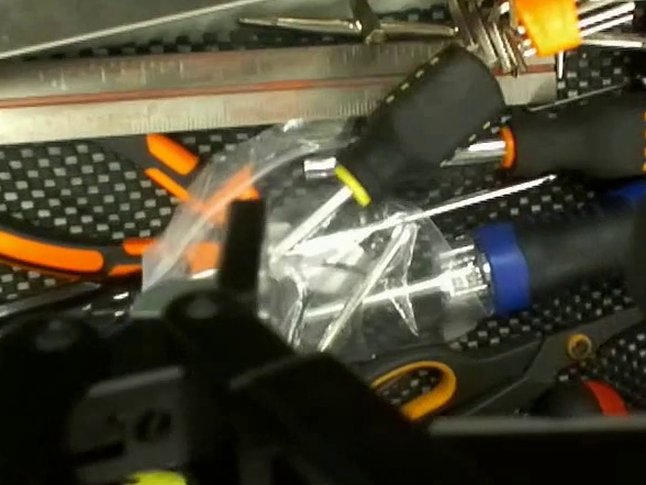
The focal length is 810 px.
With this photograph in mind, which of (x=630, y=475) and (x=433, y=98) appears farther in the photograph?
(x=433, y=98)

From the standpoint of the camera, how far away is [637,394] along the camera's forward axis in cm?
35.6

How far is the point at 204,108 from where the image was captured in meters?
0.300

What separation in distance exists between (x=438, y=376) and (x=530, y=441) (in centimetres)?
23.7

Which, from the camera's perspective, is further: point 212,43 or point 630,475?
point 212,43

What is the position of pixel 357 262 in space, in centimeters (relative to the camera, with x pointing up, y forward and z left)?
(-0.7, 30.7, -1.3)

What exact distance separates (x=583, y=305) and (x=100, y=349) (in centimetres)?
26.0

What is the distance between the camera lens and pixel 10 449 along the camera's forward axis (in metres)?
0.089

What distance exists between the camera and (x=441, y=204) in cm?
32.4

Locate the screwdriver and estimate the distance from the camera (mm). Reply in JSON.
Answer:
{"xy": [423, 120], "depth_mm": 286}

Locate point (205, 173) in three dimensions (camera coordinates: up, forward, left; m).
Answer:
(0.027, 0.308, 0.044)

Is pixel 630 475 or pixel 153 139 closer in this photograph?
pixel 630 475

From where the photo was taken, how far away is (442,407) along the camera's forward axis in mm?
329

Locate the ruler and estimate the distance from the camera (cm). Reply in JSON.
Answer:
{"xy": [126, 109], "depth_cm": 29.5}

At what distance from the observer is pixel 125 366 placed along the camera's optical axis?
0.112m

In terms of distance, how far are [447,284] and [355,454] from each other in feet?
0.767

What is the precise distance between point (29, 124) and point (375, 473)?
0.806 feet

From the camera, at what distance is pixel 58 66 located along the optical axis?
0.289 meters

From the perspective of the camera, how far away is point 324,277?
30.7 cm
